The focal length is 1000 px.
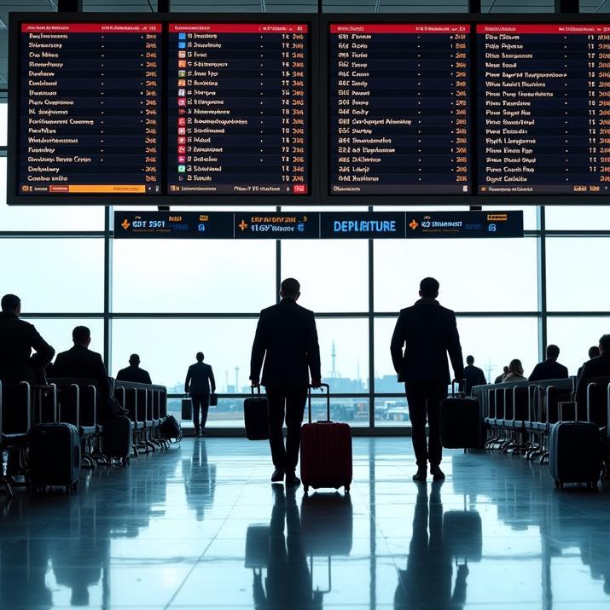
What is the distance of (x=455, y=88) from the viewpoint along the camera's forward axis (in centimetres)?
759

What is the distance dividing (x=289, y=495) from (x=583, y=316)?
35.9 feet

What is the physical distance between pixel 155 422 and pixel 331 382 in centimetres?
509

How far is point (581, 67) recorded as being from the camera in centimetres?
759

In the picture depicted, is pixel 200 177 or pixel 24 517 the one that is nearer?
pixel 24 517

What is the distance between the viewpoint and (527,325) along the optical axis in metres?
16.7

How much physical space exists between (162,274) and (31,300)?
2.16 metres

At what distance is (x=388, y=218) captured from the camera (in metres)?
10.5

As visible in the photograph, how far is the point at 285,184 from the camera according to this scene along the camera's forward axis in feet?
24.4

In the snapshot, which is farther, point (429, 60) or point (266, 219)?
point (266, 219)

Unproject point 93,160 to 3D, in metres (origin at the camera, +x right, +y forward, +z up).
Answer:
(-1.57, 7.46, 1.07)

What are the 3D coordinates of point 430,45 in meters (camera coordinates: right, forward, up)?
(0.95, 7.59, 1.97)

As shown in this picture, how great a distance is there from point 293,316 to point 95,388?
8.21 feet

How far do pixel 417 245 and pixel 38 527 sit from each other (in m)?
12.8

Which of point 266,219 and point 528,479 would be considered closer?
point 528,479

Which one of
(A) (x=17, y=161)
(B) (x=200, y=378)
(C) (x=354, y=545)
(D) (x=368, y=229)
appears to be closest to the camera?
(C) (x=354, y=545)

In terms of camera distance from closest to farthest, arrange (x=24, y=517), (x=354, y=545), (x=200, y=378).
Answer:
1. (x=354, y=545)
2. (x=24, y=517)
3. (x=200, y=378)

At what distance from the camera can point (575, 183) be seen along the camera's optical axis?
750 cm

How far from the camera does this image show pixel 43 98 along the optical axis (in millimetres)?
7512

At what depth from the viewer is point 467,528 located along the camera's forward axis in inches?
197

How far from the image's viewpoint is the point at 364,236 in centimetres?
1030

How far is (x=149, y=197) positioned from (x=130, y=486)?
221 cm

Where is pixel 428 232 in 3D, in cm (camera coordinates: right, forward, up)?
(130, 1054, 76)
